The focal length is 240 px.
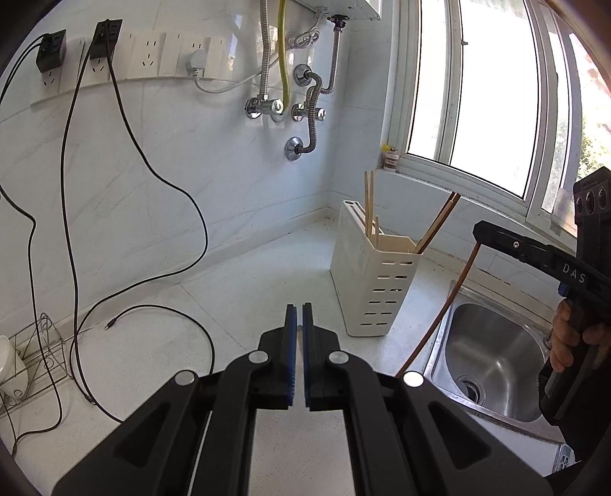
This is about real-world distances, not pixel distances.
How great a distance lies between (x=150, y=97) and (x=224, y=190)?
0.254 metres

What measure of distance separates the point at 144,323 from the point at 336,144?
0.732 metres

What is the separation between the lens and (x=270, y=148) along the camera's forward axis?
0.512 metres

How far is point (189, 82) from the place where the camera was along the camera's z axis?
287 millimetres

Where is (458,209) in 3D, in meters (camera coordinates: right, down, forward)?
(0.443, -0.133, 0.549)

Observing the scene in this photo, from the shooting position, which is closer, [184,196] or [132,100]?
[132,100]

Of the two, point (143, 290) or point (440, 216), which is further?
point (143, 290)

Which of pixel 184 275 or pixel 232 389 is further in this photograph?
pixel 184 275

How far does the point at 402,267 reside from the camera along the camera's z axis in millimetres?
302

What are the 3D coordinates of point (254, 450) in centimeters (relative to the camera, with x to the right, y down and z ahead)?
(-5.6, 22.7, 20.1)

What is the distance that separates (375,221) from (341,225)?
9.9 cm

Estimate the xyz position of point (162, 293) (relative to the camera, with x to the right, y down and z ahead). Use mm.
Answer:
(-283, 75, 410)

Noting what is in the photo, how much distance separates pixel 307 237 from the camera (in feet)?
2.225

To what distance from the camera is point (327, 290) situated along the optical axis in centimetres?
47.8

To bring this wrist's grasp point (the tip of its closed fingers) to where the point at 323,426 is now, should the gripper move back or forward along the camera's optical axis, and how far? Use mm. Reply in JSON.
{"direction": "forward", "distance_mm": 108}

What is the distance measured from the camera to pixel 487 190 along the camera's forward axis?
1.705 feet

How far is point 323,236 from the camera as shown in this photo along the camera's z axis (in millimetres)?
695

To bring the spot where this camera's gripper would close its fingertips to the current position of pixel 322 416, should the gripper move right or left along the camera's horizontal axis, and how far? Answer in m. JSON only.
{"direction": "right", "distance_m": 0.026}

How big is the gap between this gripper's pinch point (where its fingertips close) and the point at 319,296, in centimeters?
33.6

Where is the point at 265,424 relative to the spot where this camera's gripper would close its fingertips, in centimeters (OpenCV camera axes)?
(-4.5, 17.4, 10.4)

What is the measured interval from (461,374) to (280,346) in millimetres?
638

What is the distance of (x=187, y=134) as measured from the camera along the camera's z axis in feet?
1.118

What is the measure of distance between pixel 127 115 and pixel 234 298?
0.382 m

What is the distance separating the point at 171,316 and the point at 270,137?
1.432 ft

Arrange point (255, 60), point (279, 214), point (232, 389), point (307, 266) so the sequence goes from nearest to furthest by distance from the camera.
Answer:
point (232, 389), point (255, 60), point (307, 266), point (279, 214)

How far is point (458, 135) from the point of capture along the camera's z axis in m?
0.558

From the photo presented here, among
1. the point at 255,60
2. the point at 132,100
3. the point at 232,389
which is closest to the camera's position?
the point at 232,389
